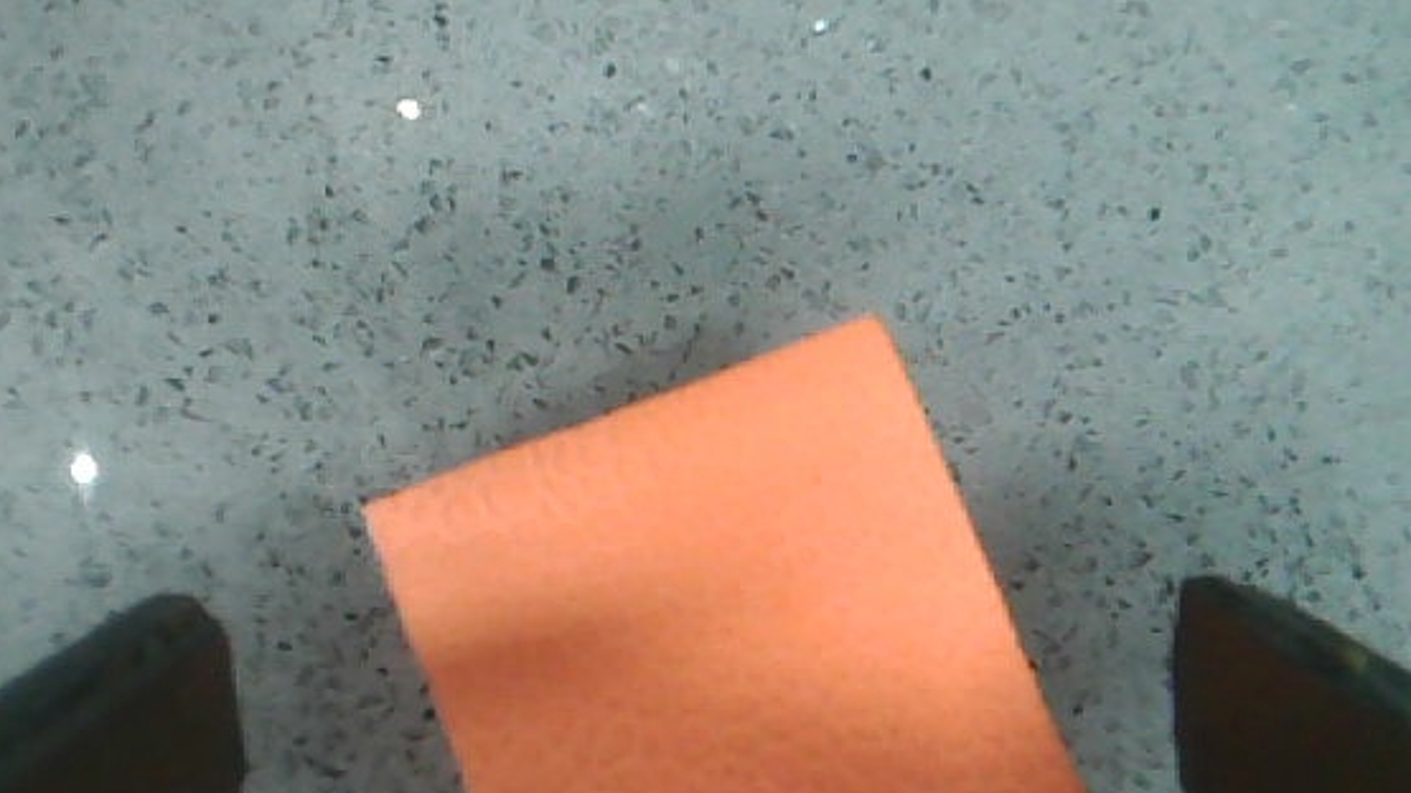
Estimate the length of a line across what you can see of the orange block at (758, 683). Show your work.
True size ≈ 5.7 cm
Edges: (469, 792), (997, 594)
Size in the image = √((997 - 469)² + (792 - 594)²) = 564 px
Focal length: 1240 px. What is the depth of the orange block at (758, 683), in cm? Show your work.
Distance = focal length · true size / size in the image = 1240 · 5.7 / 564 = 12.5 cm
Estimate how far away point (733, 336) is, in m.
0.20
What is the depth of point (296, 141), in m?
0.20
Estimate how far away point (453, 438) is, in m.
0.19
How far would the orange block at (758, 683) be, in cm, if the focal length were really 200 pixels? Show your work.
Distance = focal length · true size / size in the image = 200 · 5.7 / 564 = 2.0 cm
